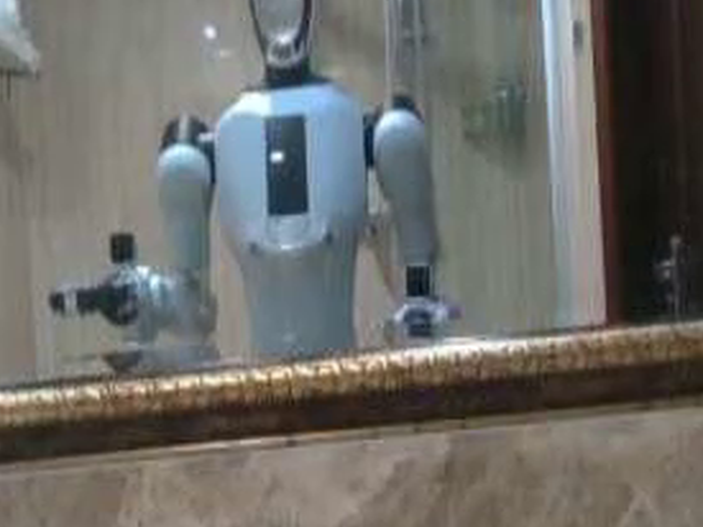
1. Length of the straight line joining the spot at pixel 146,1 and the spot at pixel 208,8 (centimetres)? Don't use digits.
twenty-two centimetres
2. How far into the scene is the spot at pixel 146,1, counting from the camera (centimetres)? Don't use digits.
two hundred ninety-eight centimetres
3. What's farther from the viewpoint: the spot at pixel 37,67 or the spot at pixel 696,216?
the spot at pixel 37,67
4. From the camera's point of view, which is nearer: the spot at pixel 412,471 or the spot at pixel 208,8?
the spot at pixel 412,471
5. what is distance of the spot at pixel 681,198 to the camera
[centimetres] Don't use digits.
one hundred fifty-six centimetres
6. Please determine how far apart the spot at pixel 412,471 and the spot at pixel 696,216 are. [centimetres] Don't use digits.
ninety-two centimetres
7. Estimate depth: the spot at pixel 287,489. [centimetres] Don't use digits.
seventy-nine centimetres
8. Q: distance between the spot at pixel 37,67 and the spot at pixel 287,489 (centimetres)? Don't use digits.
two hundred twenty-three centimetres
